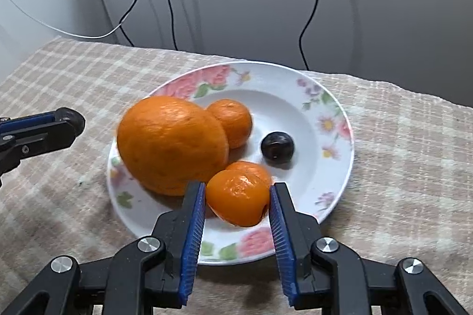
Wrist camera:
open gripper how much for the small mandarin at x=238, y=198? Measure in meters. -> 0.028m.
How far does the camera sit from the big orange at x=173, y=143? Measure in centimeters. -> 15.4cm.
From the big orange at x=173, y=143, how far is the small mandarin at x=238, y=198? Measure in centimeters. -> 5.6cm.
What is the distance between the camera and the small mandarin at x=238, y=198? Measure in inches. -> 4.5in.
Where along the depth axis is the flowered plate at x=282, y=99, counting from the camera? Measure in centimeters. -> 24.1cm.
